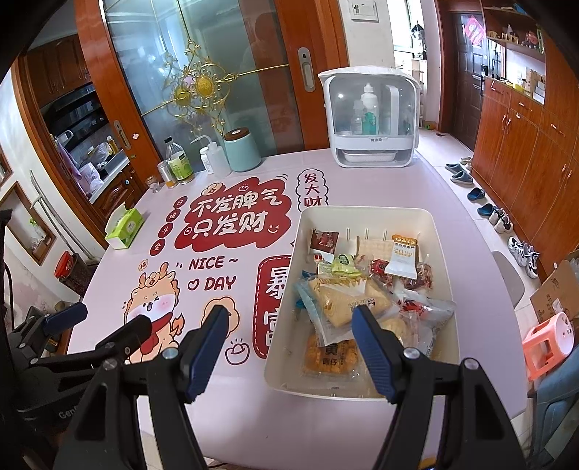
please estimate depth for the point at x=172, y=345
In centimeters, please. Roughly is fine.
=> It's roughly 35 cm from the lens.
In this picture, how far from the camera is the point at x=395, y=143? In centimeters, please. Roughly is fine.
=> The point at x=395, y=143 sits about 54 cm away.
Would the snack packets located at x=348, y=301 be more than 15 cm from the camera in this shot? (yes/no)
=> Yes.
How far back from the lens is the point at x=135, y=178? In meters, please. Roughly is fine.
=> Looks like 1.56 m.
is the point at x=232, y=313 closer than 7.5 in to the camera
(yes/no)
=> No.
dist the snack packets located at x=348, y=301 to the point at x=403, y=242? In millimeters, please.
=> It comes to 176 mm.
